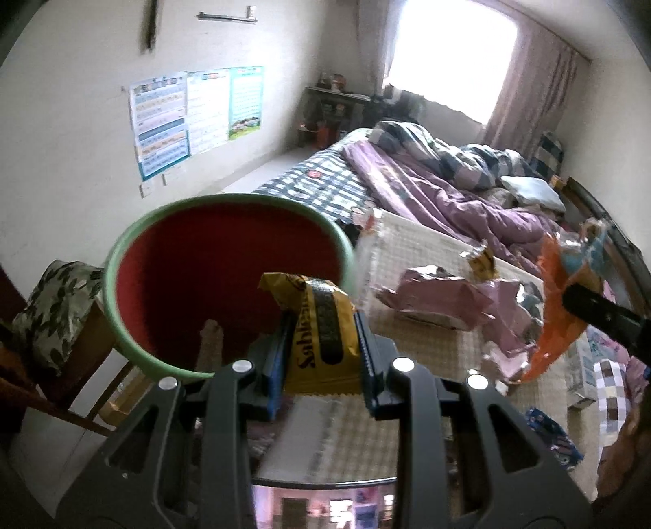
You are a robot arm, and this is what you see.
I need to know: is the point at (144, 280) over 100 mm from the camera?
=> Yes
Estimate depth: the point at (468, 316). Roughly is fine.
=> Around 233 mm
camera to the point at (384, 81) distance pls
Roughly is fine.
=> Around 2120 mm
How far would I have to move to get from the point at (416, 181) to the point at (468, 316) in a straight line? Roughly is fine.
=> Around 1147 mm
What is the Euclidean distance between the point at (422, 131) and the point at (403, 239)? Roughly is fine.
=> Around 1660 mm
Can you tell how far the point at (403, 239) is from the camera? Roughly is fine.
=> Around 368 mm
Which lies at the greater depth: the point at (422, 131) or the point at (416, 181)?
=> The point at (422, 131)
